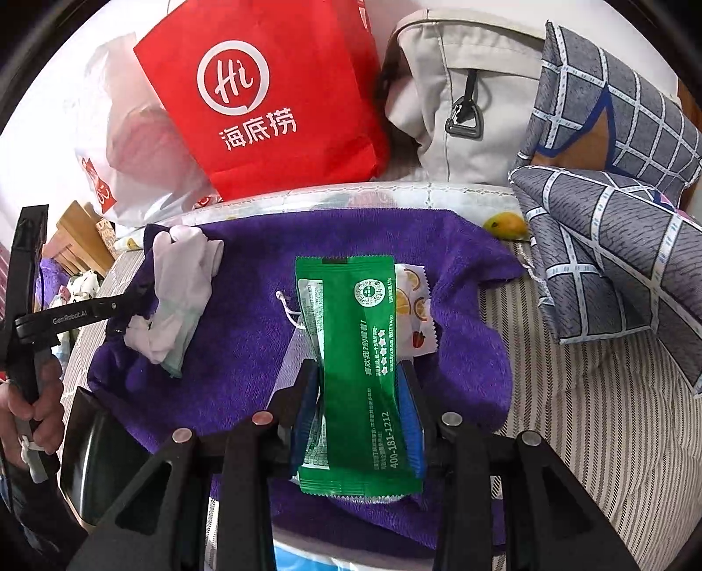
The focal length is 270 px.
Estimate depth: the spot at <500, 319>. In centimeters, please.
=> ~16.6 centimeters
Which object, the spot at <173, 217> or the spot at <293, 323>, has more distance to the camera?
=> the spot at <173, 217>
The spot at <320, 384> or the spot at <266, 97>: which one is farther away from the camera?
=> the spot at <266, 97>
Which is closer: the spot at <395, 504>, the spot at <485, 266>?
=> the spot at <395, 504>
